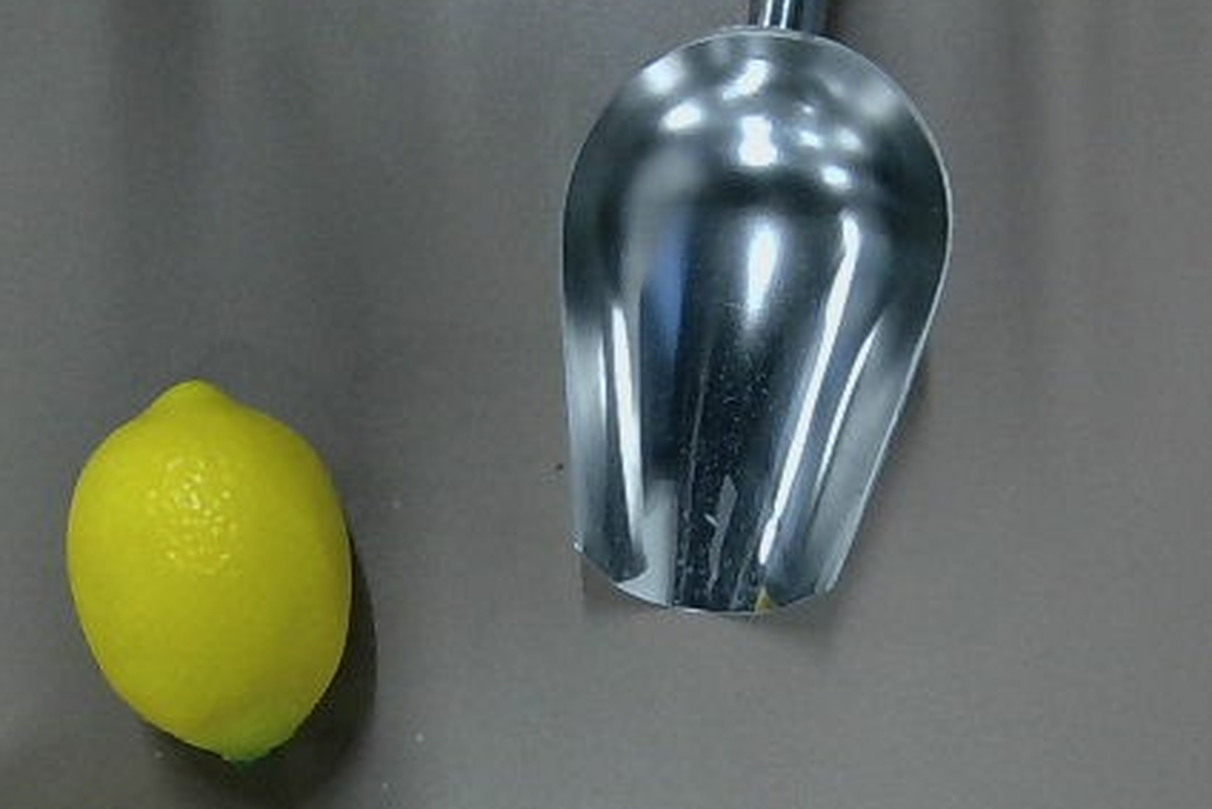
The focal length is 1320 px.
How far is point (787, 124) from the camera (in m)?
0.326
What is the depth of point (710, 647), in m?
0.371
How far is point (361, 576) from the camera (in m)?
0.368
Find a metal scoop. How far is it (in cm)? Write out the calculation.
Pixel: (756, 212)
Endpoints: (564, 240), (947, 240)
Apparent span = 947 - 564 = 383 px
Actual span ≈ 9.7 cm
Depth = focal length · actual span / apparent span = 1320 · 9.7 / 383 = 33.4 cm
